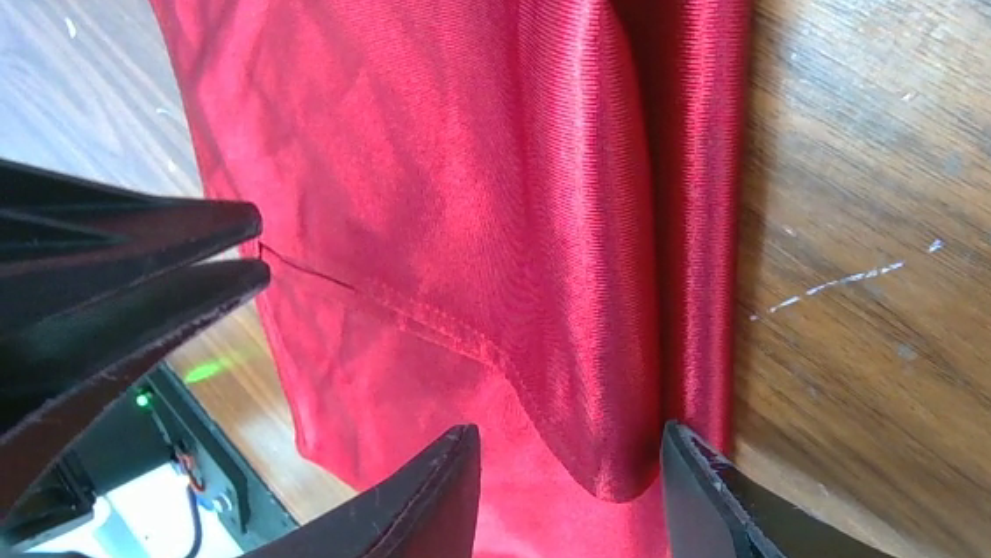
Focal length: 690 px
Question: Operator question: is the cloth at (477, 120) to the gripper's left in this view? Reply YES or NO.
Answer: YES

